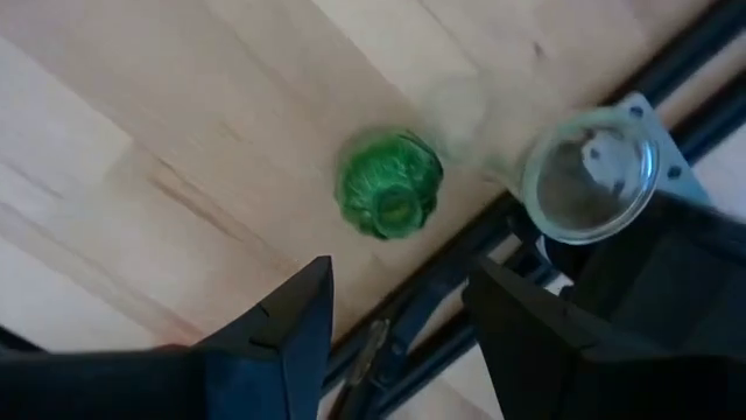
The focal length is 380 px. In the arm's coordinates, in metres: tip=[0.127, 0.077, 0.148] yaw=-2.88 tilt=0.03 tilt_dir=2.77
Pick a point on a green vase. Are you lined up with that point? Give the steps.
Green vase: at (391, 186)
Going straight down, the gripper lands at: (388, 177)
Offset right in the picture ≈ 0.002 m
Offset up in the picture ≈ -0.004 m
Picture right, in the arm's axes = (cos(yaw), sin(yaw)) = (cos(-2.88), sin(-2.88)) = (-0.966, -0.259)
Picture up, in the arm's axes = (-sin(yaw), cos(yaw)) = (0.259, -0.966)
Move = offset right × picture right + offset up × picture up = 0.002 × (-0.966, -0.259) + (-0.004) × (0.259, -0.966) = (-0.003, 0.003) m
Goal = tip + move = (0.127, 0.077) + (-0.003, 0.003) = (0.124, 0.080) m
Length of the move = √((-0.003)² + 0.003²) = 0.004 m
Lined up (within 0.02 m)? 0.004 < 0.02, so yes
